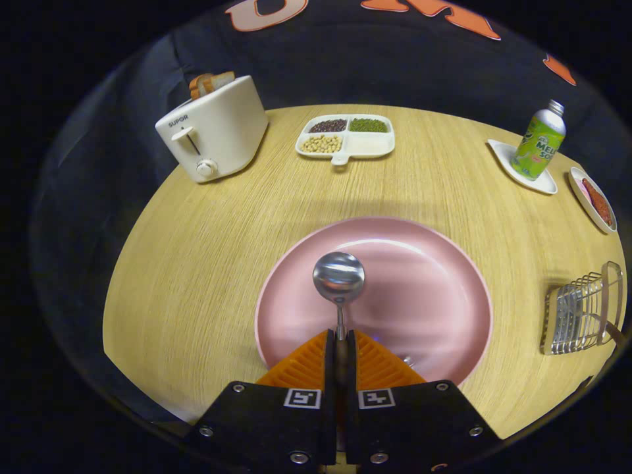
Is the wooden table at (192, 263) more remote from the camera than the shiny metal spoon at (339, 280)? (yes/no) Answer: Yes.
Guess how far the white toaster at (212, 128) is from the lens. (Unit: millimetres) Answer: Around 239 mm.
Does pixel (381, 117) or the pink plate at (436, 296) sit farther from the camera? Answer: Pixel (381, 117).
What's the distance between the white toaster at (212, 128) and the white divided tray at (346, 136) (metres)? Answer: Around 0.208 m.
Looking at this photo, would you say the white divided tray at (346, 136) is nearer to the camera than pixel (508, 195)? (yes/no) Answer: No.
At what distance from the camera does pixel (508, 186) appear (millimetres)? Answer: Around 224 mm.
